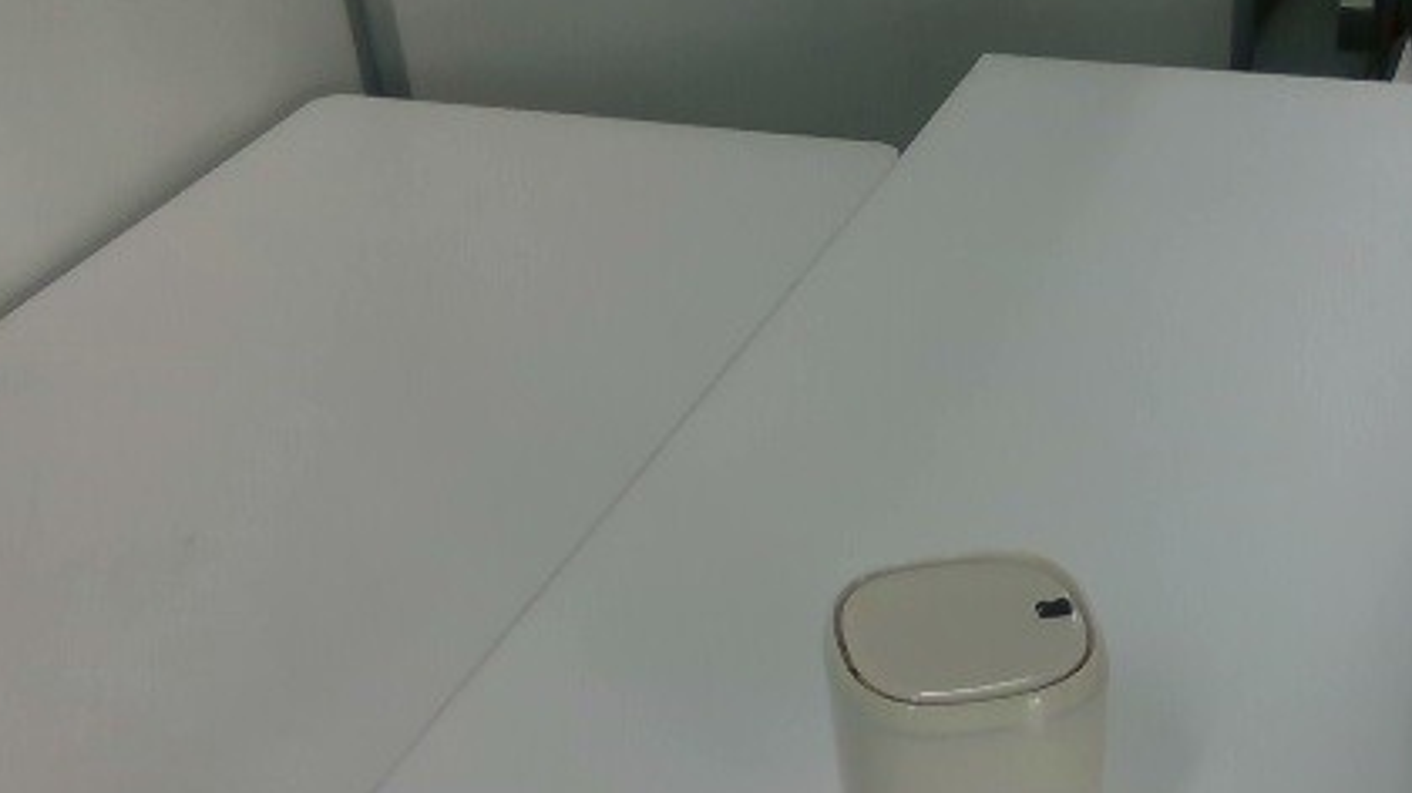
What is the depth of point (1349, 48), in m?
1.054
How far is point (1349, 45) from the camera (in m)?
1.047
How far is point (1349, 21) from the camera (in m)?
1.037
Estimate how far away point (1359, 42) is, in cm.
104.3
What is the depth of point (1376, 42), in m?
1.046
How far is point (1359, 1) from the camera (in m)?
1.033
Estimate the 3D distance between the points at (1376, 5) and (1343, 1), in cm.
1.7
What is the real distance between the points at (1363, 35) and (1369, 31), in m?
0.004
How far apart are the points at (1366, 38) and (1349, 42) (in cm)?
0.9
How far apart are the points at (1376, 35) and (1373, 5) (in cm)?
1.6
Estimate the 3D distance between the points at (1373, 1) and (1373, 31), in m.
0.016
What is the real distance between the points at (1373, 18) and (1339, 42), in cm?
2.2
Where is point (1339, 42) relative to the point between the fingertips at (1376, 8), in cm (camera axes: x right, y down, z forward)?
-2.7, 2.7, -3.3
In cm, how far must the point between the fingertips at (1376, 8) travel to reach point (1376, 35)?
5.2
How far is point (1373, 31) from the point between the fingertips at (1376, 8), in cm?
5.2
